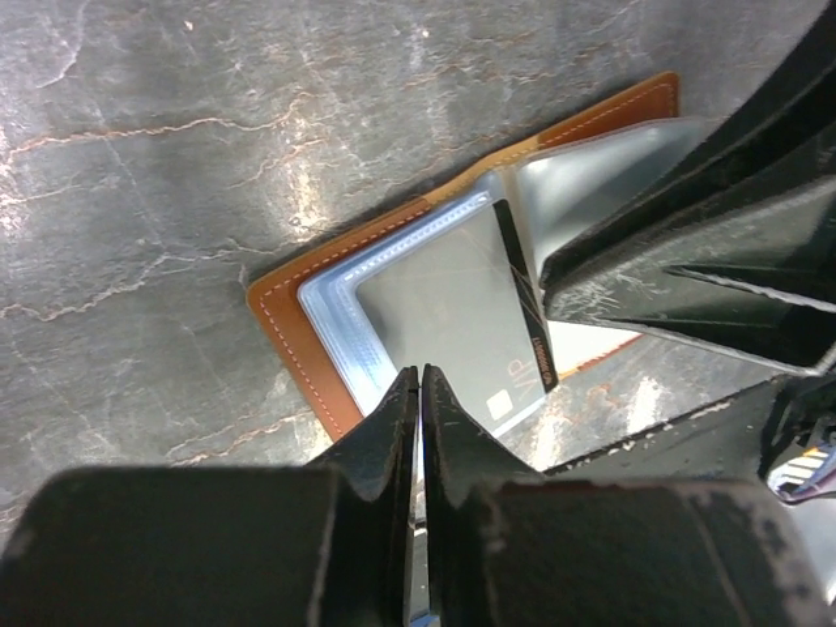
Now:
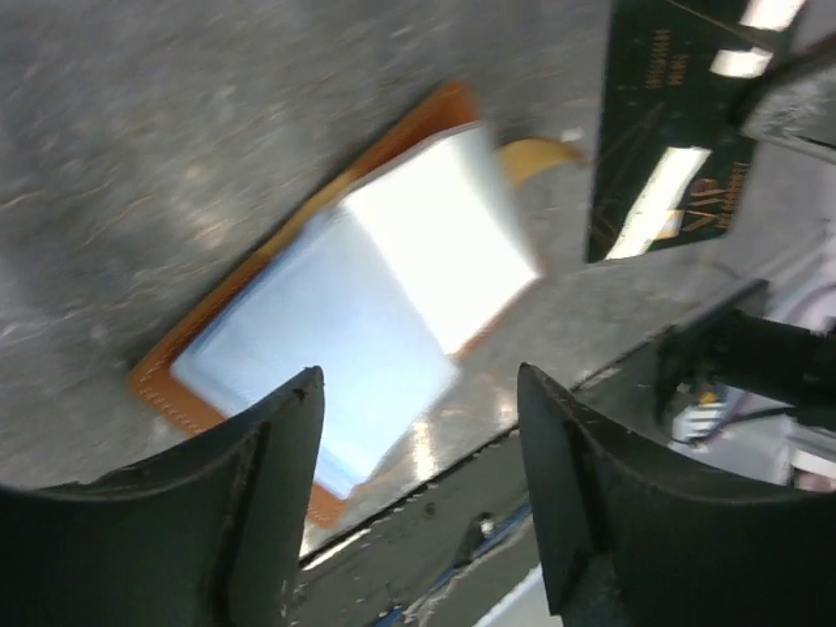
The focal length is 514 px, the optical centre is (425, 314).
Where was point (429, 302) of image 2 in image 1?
hidden
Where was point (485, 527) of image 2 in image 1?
hidden
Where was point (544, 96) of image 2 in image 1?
[747, 90]
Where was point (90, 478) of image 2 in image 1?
[206, 422]
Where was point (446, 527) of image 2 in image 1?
hidden
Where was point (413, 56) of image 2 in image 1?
[623, 23]
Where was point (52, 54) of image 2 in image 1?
out of view
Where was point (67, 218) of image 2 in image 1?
[237, 151]
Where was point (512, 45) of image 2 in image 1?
[732, 24]
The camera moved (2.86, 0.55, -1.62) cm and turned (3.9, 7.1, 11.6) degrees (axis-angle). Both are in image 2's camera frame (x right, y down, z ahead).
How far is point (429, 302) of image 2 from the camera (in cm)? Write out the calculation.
Same point in image 1: hidden, so can't triangulate
Estimated depth ≈ 21.3 cm
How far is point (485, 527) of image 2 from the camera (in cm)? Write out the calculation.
Same point in image 1: hidden, so can't triangulate
Estimated depth ≈ 29.1 cm
